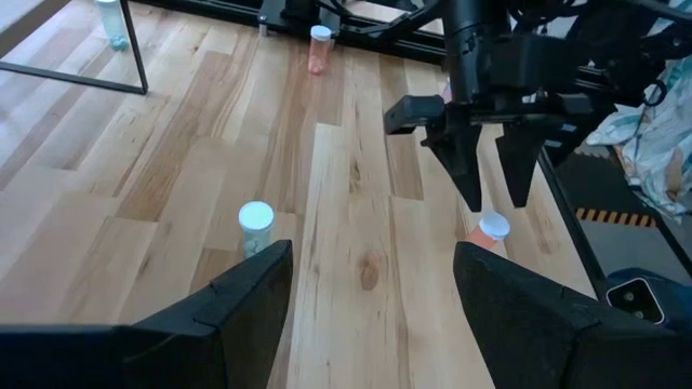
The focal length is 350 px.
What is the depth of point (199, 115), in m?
0.41
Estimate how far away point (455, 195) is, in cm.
41.6
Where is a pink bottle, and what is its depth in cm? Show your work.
Position in the image: (320, 32)
Endpoints: (317, 75), (321, 26)
Size in pixels = √((321 − 317)² + (75 − 26)²) = 49 px
Physical size ≈ 6.4 cm
Depth = focal length × physical size / size in pixels = 350 × 6.4 / 49 = 45.7 cm
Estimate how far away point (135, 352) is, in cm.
3.7
